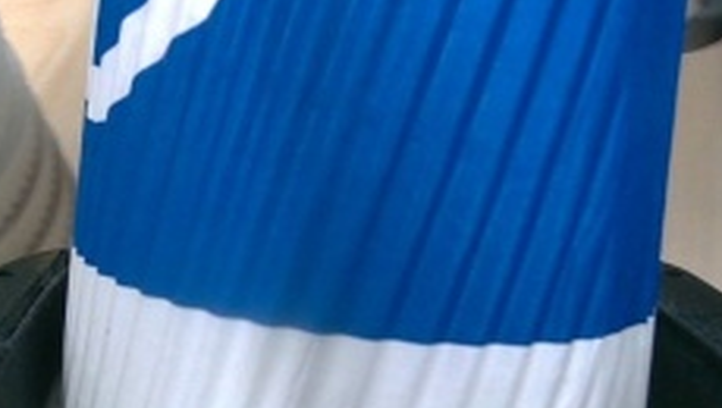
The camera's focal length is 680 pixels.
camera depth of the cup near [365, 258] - 5.7 centimetres.
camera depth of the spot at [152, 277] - 6.2 centimetres.
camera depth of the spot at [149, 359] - 6.3 centimetres.
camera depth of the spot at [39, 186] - 15.4 centimetres.
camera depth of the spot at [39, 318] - 7.8 centimetres.
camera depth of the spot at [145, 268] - 6.2 centimetres.
